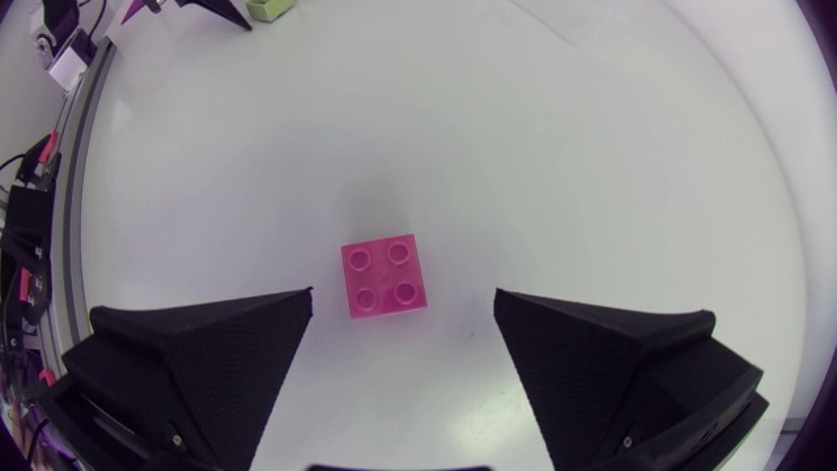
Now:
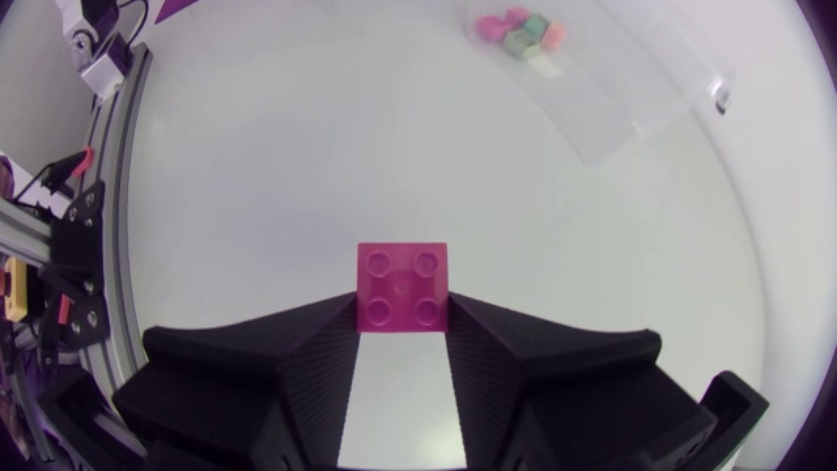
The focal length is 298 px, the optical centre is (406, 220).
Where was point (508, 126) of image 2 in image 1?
[462, 12]
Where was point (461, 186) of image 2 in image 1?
[406, 65]
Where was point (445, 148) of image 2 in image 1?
[386, 35]
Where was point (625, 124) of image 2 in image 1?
[607, 17]
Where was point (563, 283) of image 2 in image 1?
[565, 165]
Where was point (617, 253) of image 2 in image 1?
[631, 134]
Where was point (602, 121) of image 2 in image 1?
[578, 10]
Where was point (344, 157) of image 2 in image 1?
[272, 65]
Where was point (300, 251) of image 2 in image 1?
[217, 165]
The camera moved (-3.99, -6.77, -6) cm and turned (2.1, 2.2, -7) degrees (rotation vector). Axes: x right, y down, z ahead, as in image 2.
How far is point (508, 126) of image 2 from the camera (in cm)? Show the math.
In image 1: (462, 12)
Lens distortion: too large to triangulate
Estimated depth ~ 26.9 cm
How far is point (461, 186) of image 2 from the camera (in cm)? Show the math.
In image 1: (406, 65)
Lens distortion: too large to triangulate
Estimated depth ~ 24.3 cm
